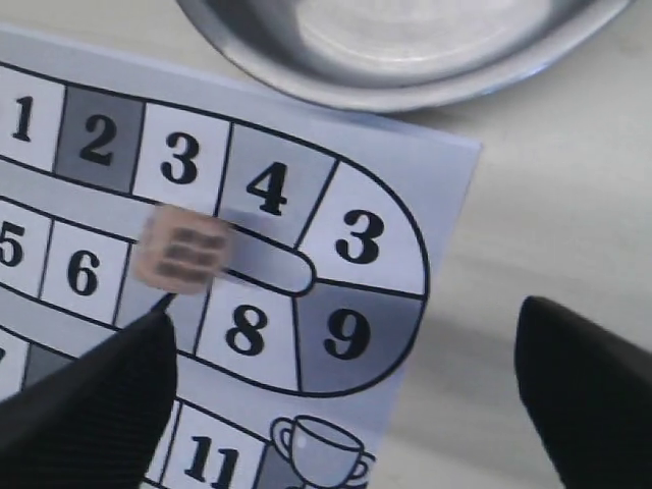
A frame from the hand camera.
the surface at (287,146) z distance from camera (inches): 8
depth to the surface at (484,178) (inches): 7
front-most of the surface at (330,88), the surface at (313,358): surface at (330,88)
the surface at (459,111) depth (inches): 7
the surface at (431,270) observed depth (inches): 8
